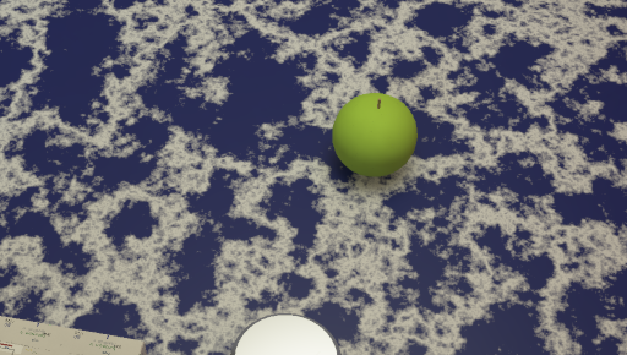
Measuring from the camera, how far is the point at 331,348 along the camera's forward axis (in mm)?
726

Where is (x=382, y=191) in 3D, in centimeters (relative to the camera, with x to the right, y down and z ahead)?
(6.2, 1.3, 87.1)

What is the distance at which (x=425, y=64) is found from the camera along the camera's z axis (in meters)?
0.979

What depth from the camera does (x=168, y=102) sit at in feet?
3.052

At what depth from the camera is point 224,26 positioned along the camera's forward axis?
3.290 feet

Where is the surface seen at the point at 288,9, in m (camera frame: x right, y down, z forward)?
(-0.027, -0.177, 1.024)

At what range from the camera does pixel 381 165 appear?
33.17 inches

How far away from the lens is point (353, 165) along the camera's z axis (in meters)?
0.851

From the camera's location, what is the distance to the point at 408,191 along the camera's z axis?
873 mm

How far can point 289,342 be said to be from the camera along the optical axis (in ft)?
2.388

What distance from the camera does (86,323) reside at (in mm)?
769
